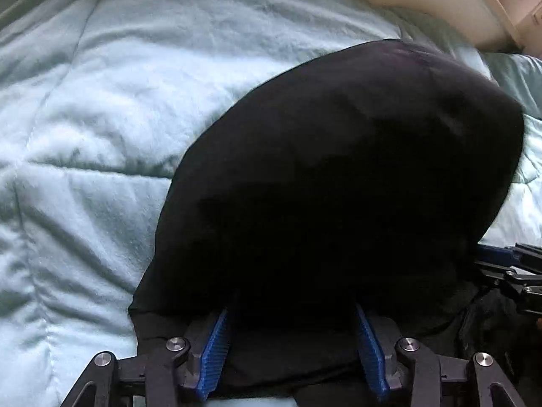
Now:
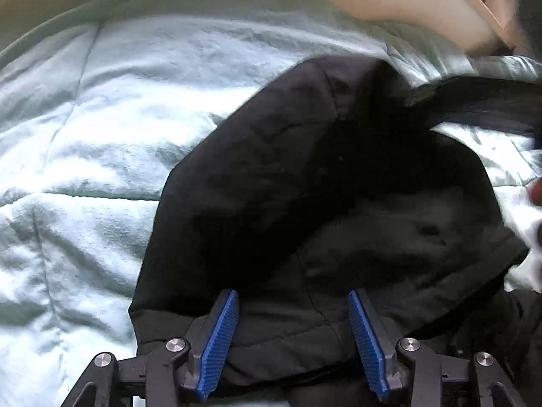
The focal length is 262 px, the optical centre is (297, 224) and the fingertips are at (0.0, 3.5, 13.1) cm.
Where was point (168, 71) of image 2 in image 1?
[176, 36]
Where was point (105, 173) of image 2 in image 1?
[98, 142]
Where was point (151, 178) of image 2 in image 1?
[151, 150]
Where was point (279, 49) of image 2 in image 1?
[294, 22]
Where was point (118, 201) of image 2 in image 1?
[112, 176]
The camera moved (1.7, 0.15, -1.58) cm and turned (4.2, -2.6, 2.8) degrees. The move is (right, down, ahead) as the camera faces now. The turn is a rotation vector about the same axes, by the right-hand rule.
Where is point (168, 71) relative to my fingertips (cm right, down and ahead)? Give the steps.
In image 1: (176, 36)
Lens distortion: too large to triangulate
Depth ≈ 17.7 cm
Right of the camera ≈ -11.0 cm
Down from the camera ≈ -13.1 cm
From the fingertips = (right, down, depth) − fingertips = (-11.0, -13.1, 17.7) − (0.0, 3.5, 13.1) = (-11.0, -16.6, 4.6) cm
Between the fingers? no
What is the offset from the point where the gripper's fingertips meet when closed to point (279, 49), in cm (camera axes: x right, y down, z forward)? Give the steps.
In image 1: (294, 22)
Lens distortion: significant, but it mostly cancels in the depth
With the camera's turn undone = (294, 22) rotated by (-4.2, 2.6, -2.8) degrees = (297, 51)
Parallax in x = 297 − 279 = 18 px
Pixels from centre = 297 − 297 = 0 px
Depth = (focal length × move right − pixels from centre × move ahead) / parallax = (262 × 1.7 − 0 × (-1.58)) / 18 = (445.4 − 0) / 18 = 445.4 / 18 = 24.7 cm
Right of the camera ≈ -2.0 cm
Down from the camera ≈ -19.7 cm
From the fingertips = (right, down, depth) − fingertips = (-2.0, -19.7, 24.7) − (0.0, 3.5, 13.1) = (-2.0, -23.2, 11.6) cm
Between the fingers? no
